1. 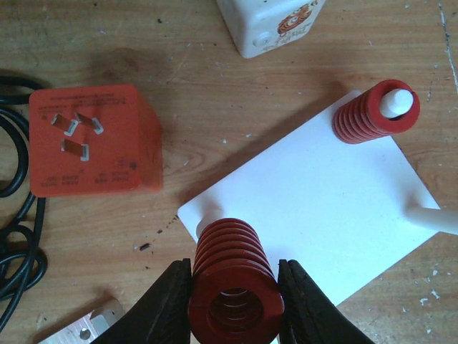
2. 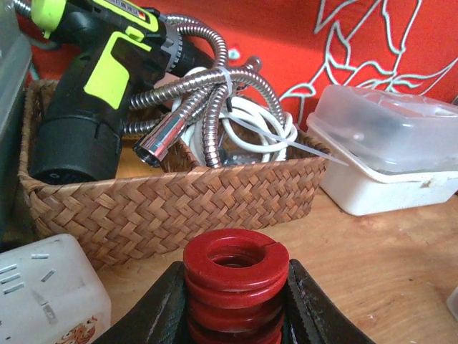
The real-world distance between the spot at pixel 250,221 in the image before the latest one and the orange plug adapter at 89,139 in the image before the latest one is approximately eleven centimetres.
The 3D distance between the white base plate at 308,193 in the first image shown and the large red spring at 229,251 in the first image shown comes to twelve centimetres.
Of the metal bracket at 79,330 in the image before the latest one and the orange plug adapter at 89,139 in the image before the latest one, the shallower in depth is the orange plug adapter.
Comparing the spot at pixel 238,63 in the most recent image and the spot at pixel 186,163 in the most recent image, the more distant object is the spot at pixel 238,63 in the most recent image.
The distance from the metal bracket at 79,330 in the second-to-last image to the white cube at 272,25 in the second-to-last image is twenty-four centimetres.
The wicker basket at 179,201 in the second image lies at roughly twenty-one centimetres from the camera.
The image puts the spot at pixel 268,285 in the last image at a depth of seven centimetres.
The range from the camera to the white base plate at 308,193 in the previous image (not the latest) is twenty centimetres.
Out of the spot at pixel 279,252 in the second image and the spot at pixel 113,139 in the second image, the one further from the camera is the spot at pixel 113,139 in the second image.
